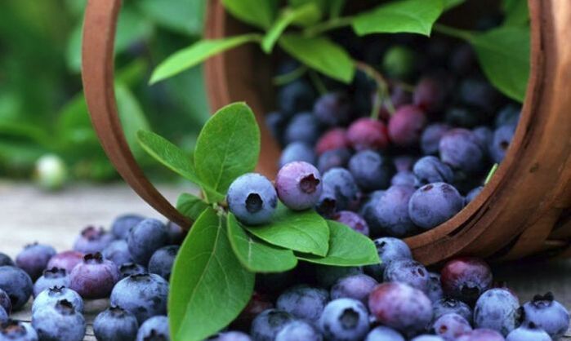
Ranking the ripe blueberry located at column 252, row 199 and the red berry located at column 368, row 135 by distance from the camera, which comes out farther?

the red berry

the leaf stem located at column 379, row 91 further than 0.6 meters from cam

no

